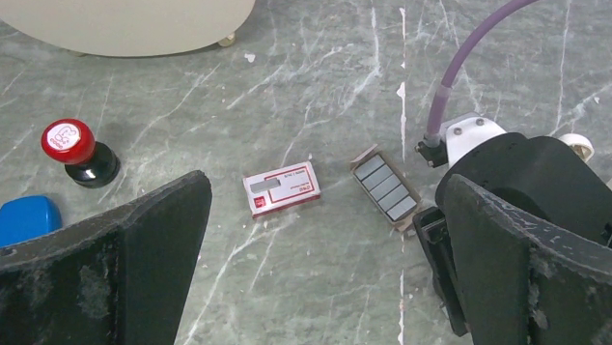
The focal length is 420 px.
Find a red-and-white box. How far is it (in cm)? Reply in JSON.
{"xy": [279, 188], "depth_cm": 40.1}
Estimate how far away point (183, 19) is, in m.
0.393
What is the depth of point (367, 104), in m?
0.473
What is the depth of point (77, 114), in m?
0.413
